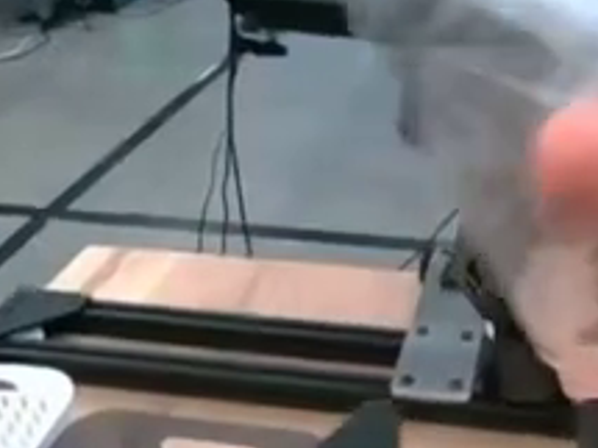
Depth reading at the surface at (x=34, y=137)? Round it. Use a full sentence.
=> In camera coordinates, the surface at (x=34, y=137) has a depth of 333 cm.
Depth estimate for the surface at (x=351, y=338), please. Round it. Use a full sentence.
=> From the lens, the surface at (x=351, y=338) is about 61 cm away.
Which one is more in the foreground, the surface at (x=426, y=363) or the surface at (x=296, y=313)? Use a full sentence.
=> Of the surface at (x=426, y=363) and the surface at (x=296, y=313), the shallower in depth is the surface at (x=426, y=363).
